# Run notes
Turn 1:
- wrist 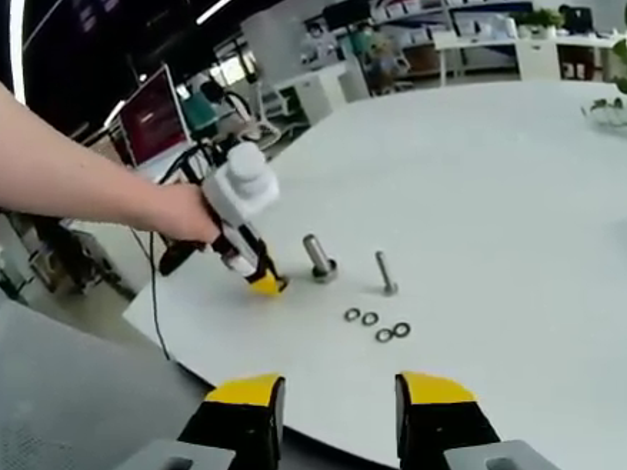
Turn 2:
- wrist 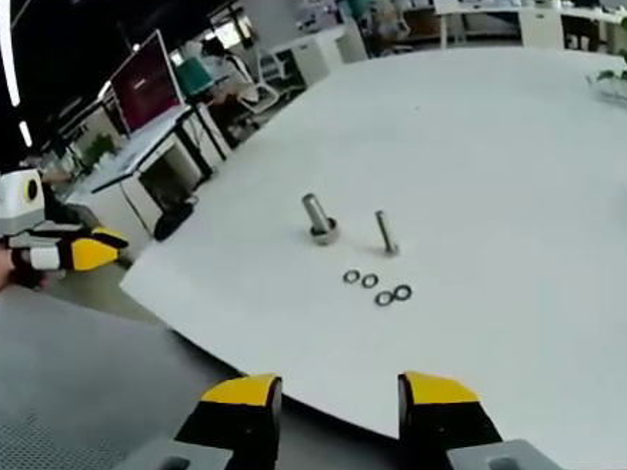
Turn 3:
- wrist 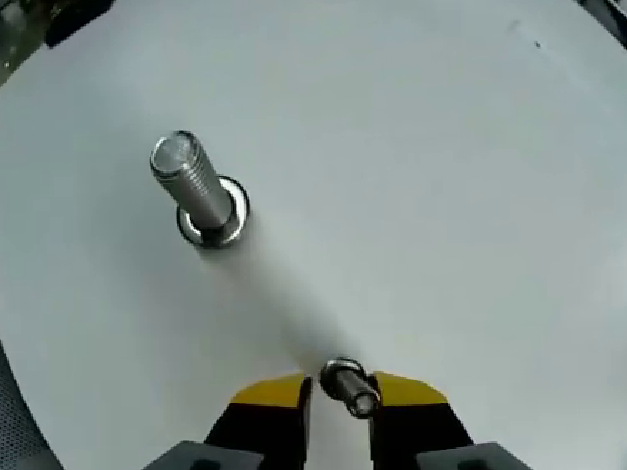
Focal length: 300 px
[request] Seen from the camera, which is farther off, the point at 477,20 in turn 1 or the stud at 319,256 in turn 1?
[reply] the point at 477,20 in turn 1
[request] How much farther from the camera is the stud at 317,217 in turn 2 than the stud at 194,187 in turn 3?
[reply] 10.7 inches
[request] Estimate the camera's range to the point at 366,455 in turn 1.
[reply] 8.1 inches
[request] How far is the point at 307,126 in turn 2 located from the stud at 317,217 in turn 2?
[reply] 17.6 inches
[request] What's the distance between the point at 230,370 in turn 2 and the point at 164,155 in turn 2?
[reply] 88.8 inches
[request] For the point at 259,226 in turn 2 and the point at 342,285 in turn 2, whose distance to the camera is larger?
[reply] the point at 259,226 in turn 2
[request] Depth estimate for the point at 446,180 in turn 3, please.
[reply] 6.6 inches
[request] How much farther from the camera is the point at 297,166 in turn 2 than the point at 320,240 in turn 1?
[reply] 3.9 inches
